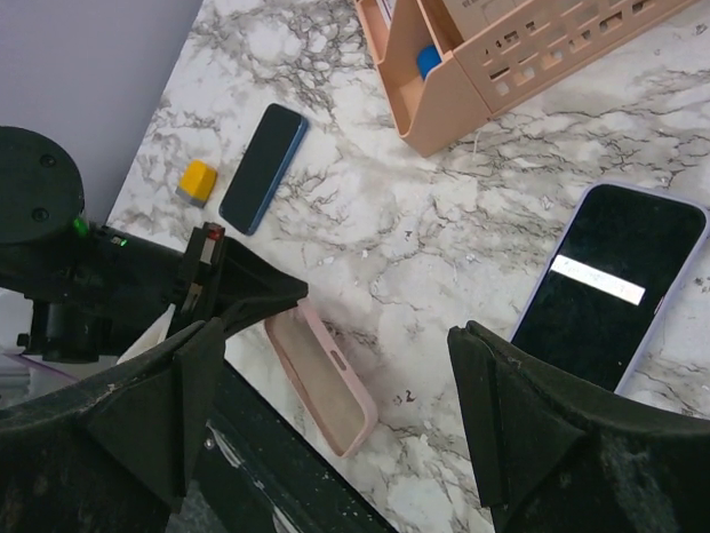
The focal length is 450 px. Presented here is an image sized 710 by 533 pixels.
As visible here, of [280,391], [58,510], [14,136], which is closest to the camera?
[58,510]

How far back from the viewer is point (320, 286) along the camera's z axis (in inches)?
17.18

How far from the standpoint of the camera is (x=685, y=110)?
29.0 centimetres

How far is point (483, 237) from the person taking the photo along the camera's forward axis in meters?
0.35

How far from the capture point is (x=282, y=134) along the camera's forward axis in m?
0.50

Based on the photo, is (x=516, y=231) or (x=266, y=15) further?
(x=266, y=15)

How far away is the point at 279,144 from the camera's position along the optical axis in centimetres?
49.5

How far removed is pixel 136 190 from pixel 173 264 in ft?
1.50

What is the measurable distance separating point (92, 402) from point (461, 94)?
12.53 inches

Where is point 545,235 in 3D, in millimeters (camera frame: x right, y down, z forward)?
(139, -23, 325)

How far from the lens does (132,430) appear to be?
8.9 centimetres

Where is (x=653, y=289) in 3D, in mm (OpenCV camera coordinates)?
(182, 14, 269)

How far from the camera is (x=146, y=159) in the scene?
0.68 metres

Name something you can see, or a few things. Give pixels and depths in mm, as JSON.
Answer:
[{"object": "flat-lying phone", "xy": [611, 280], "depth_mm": 284}]

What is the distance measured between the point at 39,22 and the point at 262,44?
31.0 centimetres

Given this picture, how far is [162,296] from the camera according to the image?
11.09 inches

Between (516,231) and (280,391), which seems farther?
(280,391)
